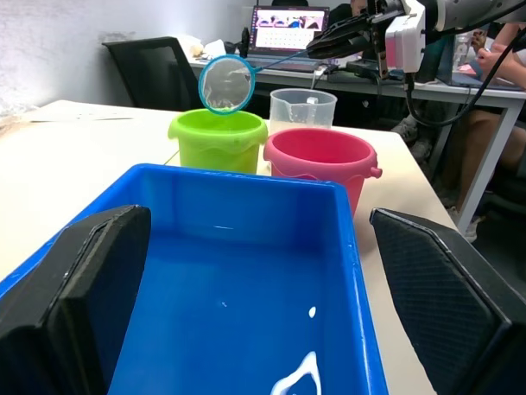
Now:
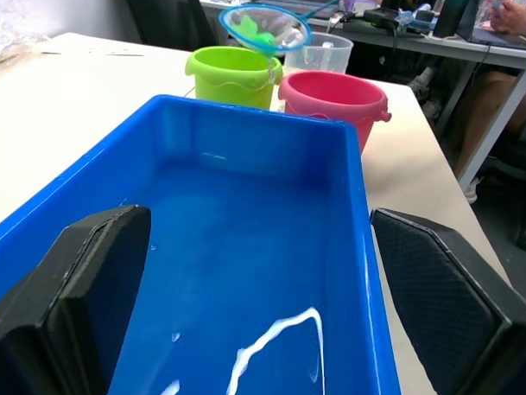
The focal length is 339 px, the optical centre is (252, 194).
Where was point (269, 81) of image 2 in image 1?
[254, 142]
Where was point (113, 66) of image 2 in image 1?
[101, 131]
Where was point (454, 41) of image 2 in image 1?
[436, 85]
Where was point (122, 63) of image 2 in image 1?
[110, 127]
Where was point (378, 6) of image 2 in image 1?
[359, 57]
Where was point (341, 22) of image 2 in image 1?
[325, 74]
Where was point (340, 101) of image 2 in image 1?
[329, 156]
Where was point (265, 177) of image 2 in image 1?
[254, 244]
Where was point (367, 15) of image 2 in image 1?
[349, 66]
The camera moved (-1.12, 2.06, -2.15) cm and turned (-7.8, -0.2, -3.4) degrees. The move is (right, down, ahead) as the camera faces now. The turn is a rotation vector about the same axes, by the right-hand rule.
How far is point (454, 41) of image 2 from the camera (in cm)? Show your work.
In image 1: (436, 85)
Lens distortion: small
With the camera's turn undone = (436, 85) rotated by (7.8, 0.2, 3.4) degrees = (455, 43)
Disparity in y = 43 - 41 = 2 px, too small to triangulate
Depth ~ 108.6 cm
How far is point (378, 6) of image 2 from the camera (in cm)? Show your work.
In image 1: (359, 57)
Lens distortion: small
With the camera's turn undone = (359, 57) rotated by (7.8, 0.2, 3.4) degrees = (377, 7)
Disparity in x = 377 - 378 = -1 px, too small to triangulate
Depth ~ 132.0 cm
